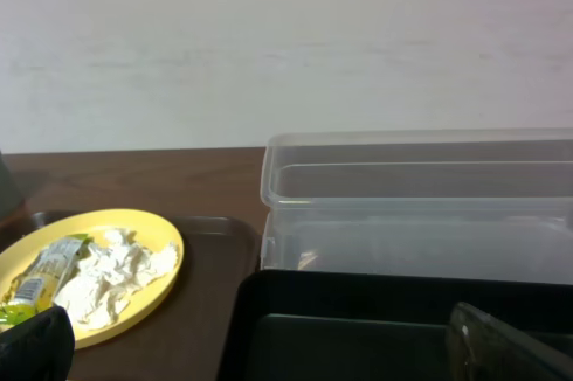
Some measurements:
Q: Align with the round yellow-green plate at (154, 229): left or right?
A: I'm going with left.
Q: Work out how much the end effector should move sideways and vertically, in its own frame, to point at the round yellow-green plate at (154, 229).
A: Move the gripper 10 cm left and 12 cm down.
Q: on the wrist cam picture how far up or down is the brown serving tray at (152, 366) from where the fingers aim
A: 16 cm down in the wrist view.
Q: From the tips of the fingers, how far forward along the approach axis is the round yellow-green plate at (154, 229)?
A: Roughly 28 cm.
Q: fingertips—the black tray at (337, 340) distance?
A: About 22 cm from the black tray at (337, 340).
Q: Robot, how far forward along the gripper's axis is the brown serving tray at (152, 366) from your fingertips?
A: Roughly 13 cm ahead of the tips.
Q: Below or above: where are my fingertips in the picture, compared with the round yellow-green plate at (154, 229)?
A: In the picture, the fingertips are below the round yellow-green plate at (154, 229).
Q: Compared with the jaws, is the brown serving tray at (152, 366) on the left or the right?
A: From what I can see, left.
